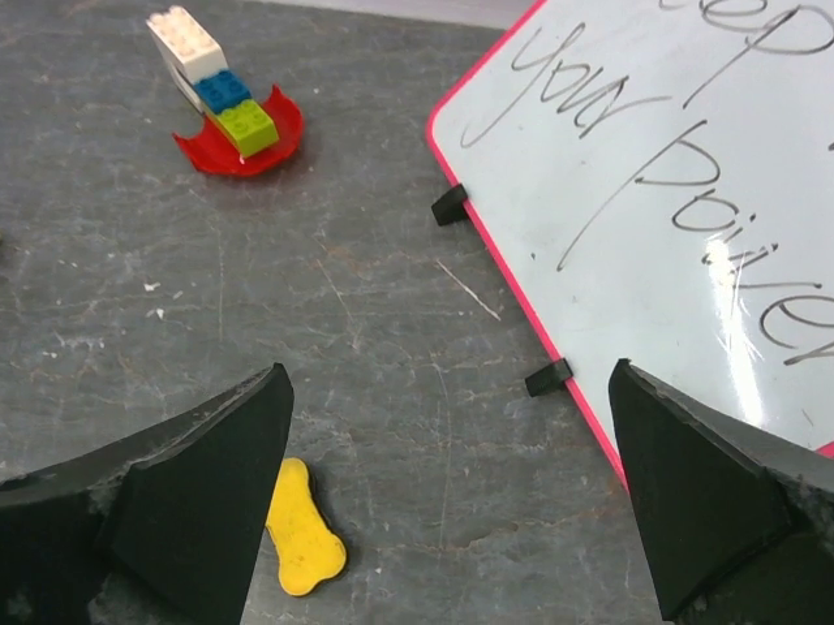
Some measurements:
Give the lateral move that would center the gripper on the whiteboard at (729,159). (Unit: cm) 15.5 cm to the right.
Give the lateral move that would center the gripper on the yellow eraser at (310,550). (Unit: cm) 7.8 cm to the left.
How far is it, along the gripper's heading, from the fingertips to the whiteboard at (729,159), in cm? 18.5 cm.
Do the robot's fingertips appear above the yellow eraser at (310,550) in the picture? Yes.
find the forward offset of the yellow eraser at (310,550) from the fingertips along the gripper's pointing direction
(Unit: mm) 12 mm.
